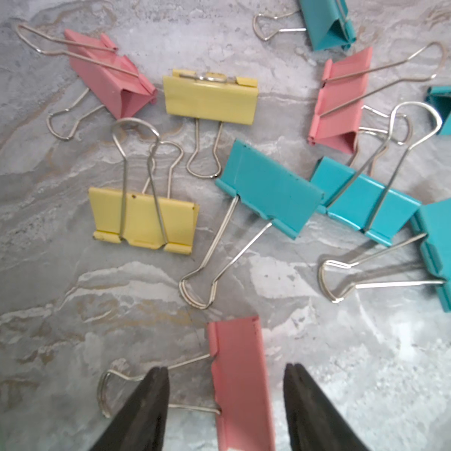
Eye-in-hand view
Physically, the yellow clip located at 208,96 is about 4.8 cm in length.
